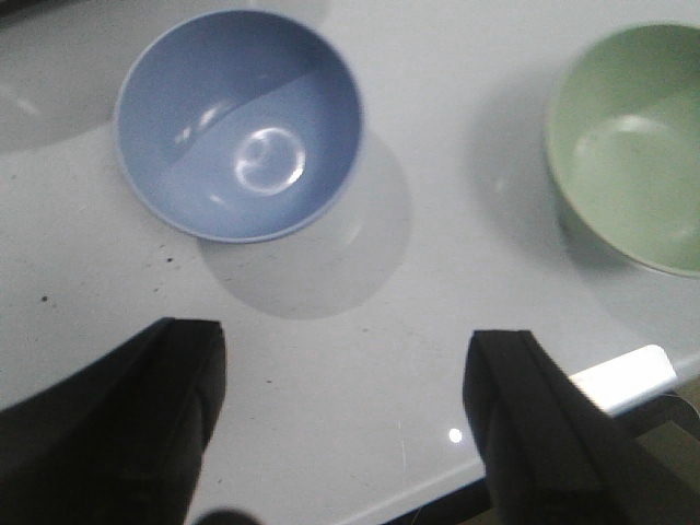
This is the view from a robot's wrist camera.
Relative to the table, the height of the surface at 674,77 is three centimetres.
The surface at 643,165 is zero centimetres above the table.
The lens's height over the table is thirty-two centimetres.
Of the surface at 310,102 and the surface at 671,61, the surface at 671,61 is higher.
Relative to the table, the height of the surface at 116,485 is twenty-four centimetres.
